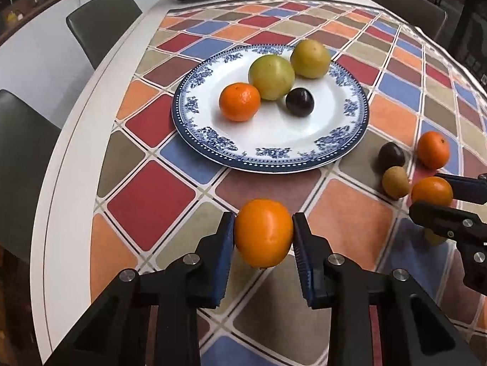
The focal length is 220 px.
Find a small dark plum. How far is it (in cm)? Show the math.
Location: (300, 103)
Edges: (285, 102), (314, 102)
Size in the image = 314 - 285 = 29 px
Actual size ~ 2.9 cm
Distance from the camera = focal length * actual size / size in the image = 220 * 2.9 / 29 = 22.0 cm
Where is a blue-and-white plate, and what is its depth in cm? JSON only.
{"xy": [276, 142], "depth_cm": 19.8}
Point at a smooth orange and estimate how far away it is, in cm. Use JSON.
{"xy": [262, 224], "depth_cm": 10.4}
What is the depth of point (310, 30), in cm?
35.9
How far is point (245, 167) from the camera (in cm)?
17.1
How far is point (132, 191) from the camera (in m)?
0.18
